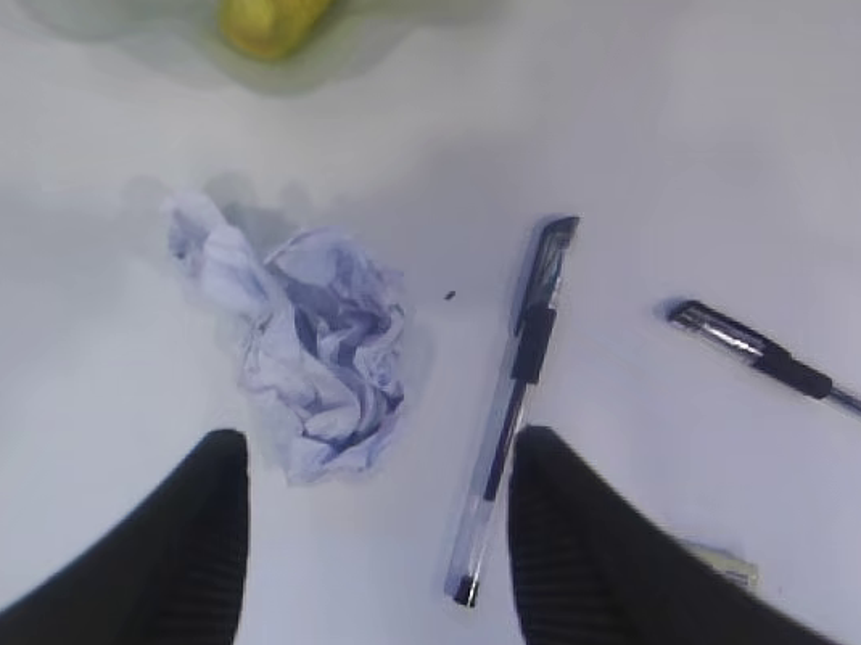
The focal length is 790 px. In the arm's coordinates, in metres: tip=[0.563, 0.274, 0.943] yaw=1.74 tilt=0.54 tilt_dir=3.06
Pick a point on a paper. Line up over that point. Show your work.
Paper: pixel (319, 353)
Where the gripper would land: (311, 437)
Gap right in the picture ≈ 0.000 m
Gap up in the picture ≈ 0.026 m
Picture right, in the arm's axes = (cos(yaw), sin(yaw)) = (cos(1.74), sin(1.74)) = (-0.168, 0.986)
Picture up, in the arm's axes = (-sin(yaw), cos(yaw)) = (-0.986, -0.168)
Move = gap right × picture right + gap up × picture up = 0.000 × (-0.168, 0.986) + 0.026 × (-0.986, -0.168) = (-0.026, -0.004) m
Goal = tip + move = (0.563, 0.274) + (-0.026, -0.004) = (0.537, 0.270) m
Distance to move = √((-0.026)² + (-0.004)²) = 0.026 m
Lined up to begin with (within 0.02 m)? 0.026 ≥ 0.02, so no
